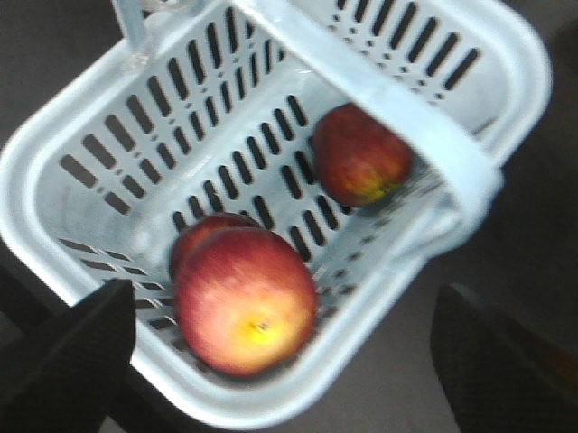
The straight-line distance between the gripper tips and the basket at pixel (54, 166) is 17.1 cm.
